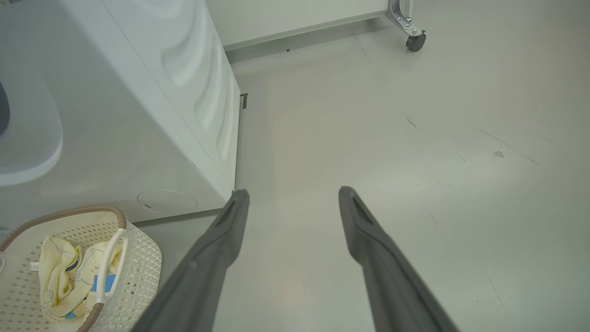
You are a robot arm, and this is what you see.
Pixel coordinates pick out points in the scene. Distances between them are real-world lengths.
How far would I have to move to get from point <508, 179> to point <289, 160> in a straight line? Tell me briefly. Around 464 millimetres, point to point.
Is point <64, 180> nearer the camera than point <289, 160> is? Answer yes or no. Yes
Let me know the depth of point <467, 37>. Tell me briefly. Maybe 752 millimetres.
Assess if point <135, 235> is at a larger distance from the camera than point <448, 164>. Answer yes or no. No
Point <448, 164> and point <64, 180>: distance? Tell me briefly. They're about 728 millimetres apart.
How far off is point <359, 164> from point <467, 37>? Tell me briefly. 656 millimetres or so.
